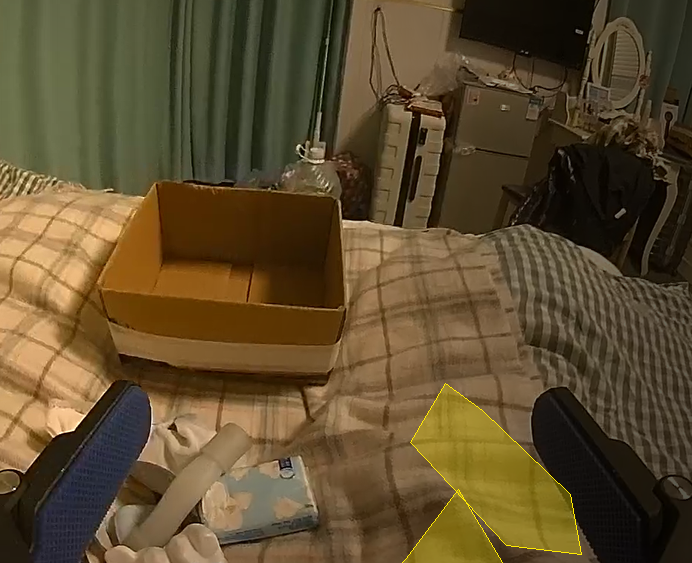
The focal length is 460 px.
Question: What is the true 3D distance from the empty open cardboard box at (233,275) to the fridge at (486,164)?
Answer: It's about 177.5 cm.

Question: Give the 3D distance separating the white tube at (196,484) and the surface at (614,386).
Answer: I'd say 42.5 cm.

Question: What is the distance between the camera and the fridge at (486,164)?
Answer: Around 204.2 cm.

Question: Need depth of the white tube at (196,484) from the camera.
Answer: I'd estimate 26.8 cm.

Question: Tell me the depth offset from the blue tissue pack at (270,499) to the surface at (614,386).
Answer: The surface at (614,386) is farther by 16.5 cm.

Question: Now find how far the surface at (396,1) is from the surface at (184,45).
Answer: It's about 112.9 cm.

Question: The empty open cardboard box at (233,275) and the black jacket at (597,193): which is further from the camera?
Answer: The more distant is the black jacket.

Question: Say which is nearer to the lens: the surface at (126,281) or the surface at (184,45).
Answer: The surface at (126,281) sits closer.

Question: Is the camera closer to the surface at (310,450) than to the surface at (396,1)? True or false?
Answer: True.

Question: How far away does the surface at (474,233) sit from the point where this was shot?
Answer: Approximately 222.5 cm.

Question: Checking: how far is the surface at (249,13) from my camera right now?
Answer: That's 205.1 cm.

